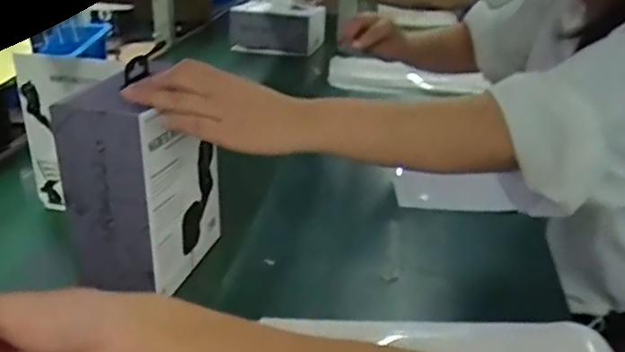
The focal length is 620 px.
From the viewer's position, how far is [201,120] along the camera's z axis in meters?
0.510

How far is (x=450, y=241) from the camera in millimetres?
713

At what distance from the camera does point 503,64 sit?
1.076 meters

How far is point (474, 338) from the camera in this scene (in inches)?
22.64

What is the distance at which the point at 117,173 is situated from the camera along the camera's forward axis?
534 millimetres

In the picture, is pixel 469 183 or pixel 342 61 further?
pixel 342 61

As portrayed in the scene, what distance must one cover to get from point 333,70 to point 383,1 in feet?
2.732

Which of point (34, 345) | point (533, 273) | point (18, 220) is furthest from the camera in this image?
point (18, 220)

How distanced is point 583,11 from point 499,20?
25.0 cm

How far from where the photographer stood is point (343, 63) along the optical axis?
49.37 inches

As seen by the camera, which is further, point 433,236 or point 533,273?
point 433,236

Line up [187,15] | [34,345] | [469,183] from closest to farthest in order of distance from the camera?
[34,345] < [469,183] < [187,15]

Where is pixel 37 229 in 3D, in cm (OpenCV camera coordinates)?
(-36.1, 7.0, 80.7)

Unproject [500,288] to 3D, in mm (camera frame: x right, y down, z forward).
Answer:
(208, 124, 679)

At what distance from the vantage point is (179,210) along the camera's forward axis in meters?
0.595

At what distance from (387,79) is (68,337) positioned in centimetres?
91.7

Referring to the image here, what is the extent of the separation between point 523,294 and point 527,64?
0.481 meters

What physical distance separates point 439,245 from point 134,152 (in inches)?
14.79

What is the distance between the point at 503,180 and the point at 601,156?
11.3 cm

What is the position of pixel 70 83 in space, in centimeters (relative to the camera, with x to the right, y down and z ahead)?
(-27.3, -10.5, 69.4)

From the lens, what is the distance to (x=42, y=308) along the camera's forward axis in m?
0.341

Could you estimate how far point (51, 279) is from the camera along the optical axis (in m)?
0.811
